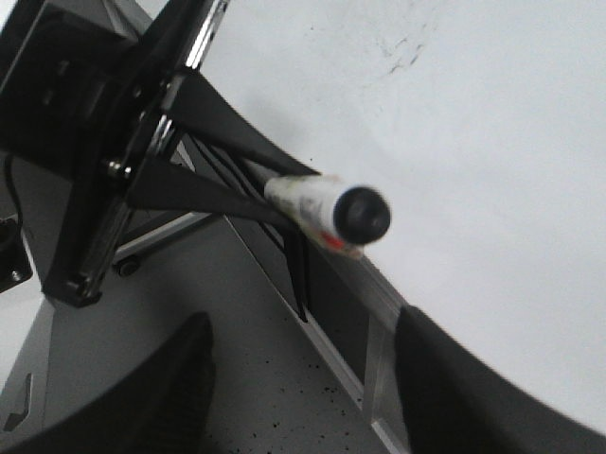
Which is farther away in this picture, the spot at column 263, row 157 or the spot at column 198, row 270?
spot at column 198, row 270
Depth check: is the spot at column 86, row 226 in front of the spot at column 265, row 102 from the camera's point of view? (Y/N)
Y
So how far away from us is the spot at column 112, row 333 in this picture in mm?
1282
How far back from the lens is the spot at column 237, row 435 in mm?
1064
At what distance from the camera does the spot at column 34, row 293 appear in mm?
397
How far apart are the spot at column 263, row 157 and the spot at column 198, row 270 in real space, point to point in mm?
1206
